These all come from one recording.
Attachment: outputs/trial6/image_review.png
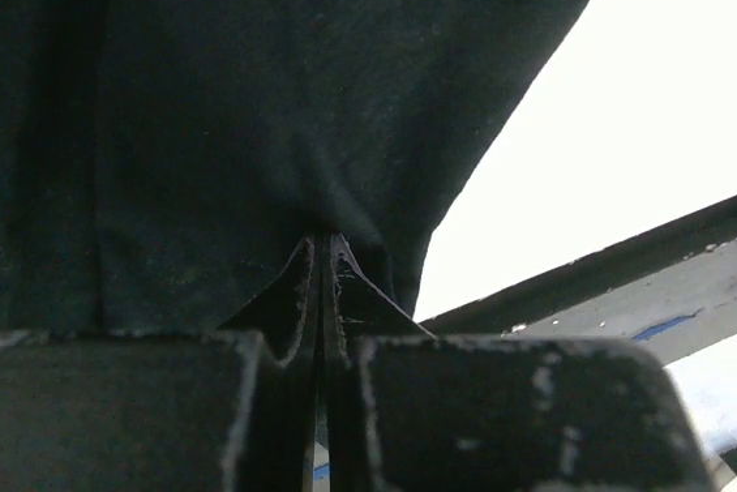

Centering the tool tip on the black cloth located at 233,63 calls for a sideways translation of two centimetres left.
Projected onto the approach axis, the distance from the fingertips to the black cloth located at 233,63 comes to one centimetre.
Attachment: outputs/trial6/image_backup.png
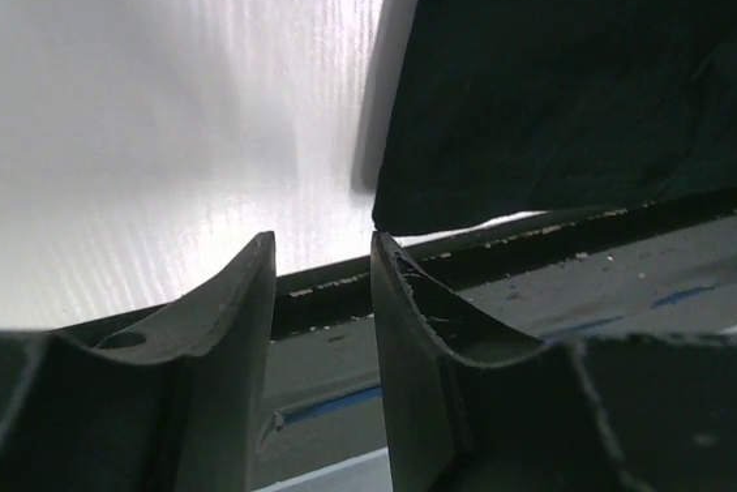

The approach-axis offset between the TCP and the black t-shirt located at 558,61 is six centimetres.
